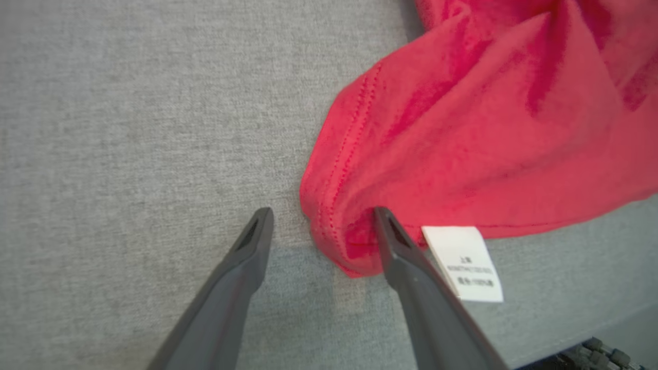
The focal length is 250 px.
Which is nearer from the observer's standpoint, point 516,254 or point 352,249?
point 352,249

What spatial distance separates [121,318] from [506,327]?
6.93 inches

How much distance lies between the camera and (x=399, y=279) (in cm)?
7.8

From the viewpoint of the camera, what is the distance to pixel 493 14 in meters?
0.129

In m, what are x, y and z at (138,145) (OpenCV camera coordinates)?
(-0.080, -0.021, 0.104)

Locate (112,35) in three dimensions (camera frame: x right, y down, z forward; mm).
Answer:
(-99, -73, 109)

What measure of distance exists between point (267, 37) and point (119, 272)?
12.3cm

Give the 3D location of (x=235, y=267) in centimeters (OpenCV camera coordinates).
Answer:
(-2.9, 2.2, 7.7)

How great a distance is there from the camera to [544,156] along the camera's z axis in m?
0.114

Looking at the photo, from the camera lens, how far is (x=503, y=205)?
117mm

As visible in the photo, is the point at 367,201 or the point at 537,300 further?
the point at 537,300

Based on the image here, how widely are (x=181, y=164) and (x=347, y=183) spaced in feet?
0.231

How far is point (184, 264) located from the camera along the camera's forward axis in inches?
3.99

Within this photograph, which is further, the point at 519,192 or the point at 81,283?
the point at 519,192

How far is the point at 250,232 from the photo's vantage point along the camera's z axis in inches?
3.61

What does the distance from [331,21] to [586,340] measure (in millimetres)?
228

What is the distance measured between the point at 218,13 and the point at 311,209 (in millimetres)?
106

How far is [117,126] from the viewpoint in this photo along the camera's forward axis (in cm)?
10.3

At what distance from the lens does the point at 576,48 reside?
0.355 ft

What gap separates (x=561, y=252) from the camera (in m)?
0.140
